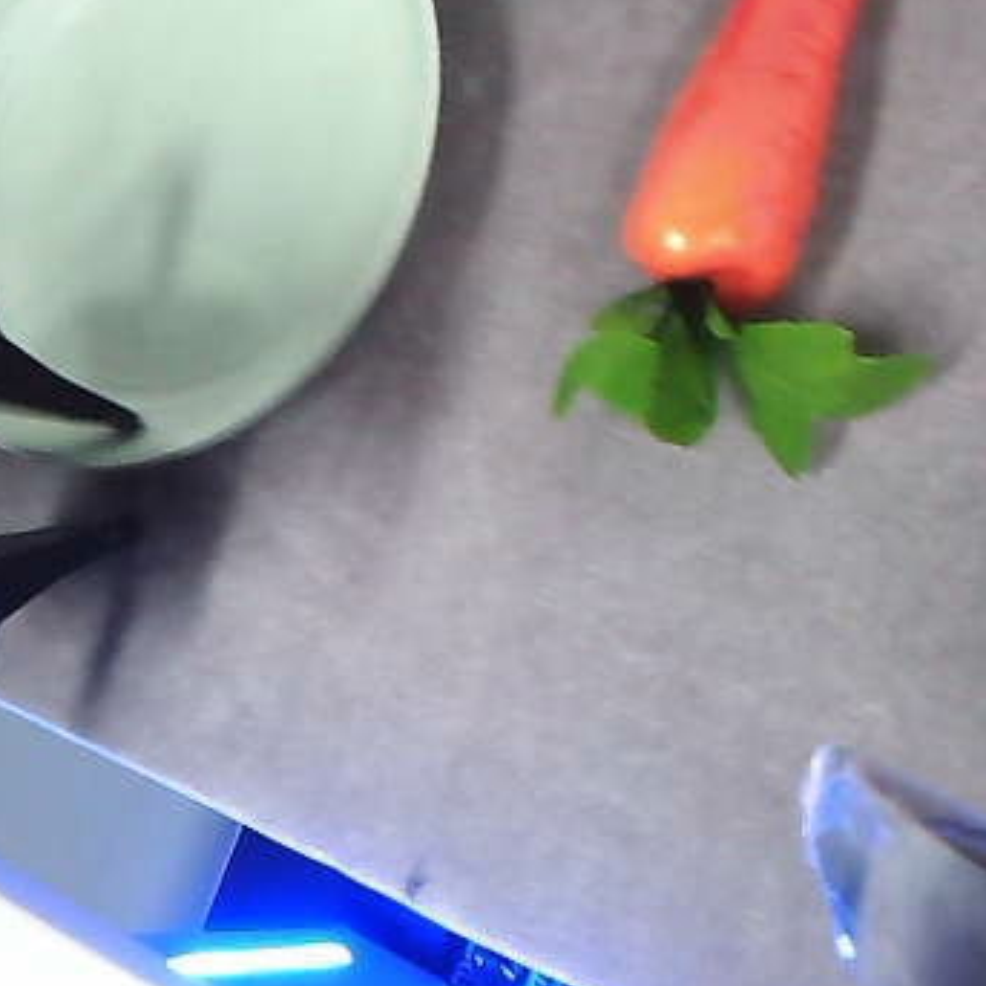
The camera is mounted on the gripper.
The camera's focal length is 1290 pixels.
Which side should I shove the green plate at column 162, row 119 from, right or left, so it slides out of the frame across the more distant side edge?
left
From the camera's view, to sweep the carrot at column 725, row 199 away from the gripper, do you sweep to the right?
yes
